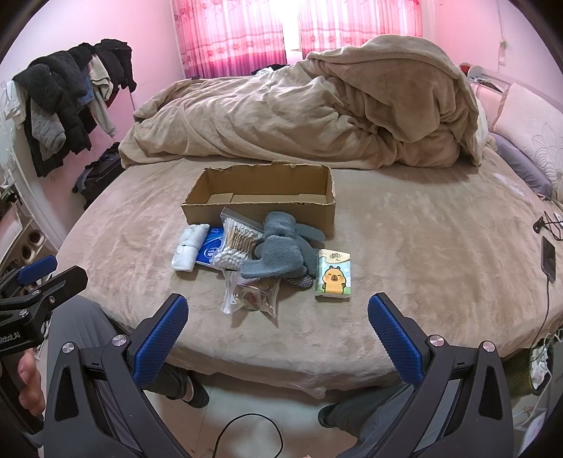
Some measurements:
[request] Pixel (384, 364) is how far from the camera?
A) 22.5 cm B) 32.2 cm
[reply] A
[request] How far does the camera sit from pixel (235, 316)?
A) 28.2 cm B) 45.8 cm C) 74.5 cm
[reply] A
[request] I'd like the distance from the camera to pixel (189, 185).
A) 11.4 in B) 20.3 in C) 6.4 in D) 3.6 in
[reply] B
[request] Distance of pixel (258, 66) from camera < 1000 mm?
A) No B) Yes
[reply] A
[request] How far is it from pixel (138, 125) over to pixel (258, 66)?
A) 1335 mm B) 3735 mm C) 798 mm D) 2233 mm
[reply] D
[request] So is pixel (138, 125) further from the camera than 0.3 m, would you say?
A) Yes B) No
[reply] A
